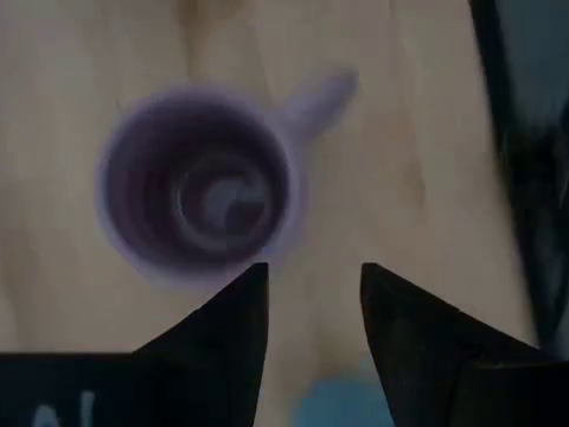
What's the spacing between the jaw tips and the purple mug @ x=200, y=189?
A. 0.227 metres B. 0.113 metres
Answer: B
